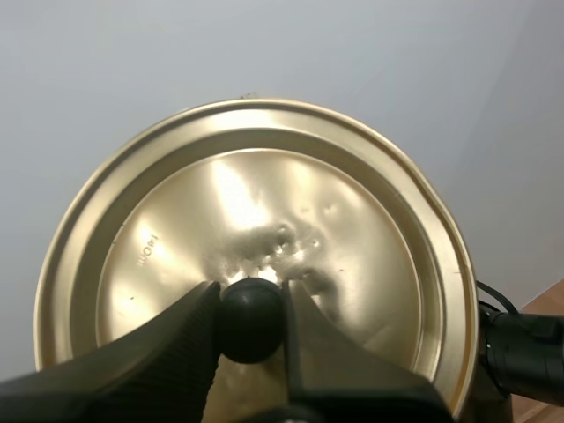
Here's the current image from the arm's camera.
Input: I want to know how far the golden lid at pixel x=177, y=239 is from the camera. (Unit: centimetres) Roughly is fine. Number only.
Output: 15
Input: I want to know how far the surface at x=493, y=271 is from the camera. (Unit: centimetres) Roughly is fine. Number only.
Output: 60
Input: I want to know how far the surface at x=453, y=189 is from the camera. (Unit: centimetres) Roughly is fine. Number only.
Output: 52
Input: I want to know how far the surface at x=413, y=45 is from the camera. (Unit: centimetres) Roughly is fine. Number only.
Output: 43
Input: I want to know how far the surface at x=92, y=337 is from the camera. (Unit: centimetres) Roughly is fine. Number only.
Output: 14
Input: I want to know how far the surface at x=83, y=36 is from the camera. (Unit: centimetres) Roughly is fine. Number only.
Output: 35
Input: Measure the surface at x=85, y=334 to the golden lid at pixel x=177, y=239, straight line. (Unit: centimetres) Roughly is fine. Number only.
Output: 5
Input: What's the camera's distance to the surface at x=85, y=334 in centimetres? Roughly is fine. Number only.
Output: 14
